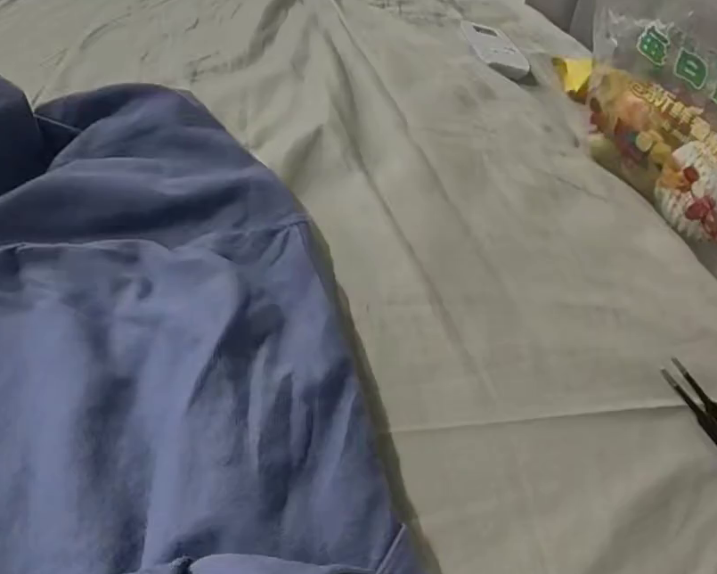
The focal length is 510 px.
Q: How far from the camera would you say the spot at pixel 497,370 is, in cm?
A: 21.4 cm
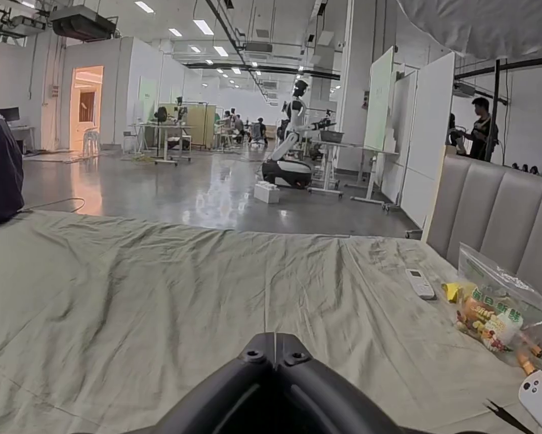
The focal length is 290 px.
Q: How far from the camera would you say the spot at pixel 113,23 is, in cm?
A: 543.0 cm
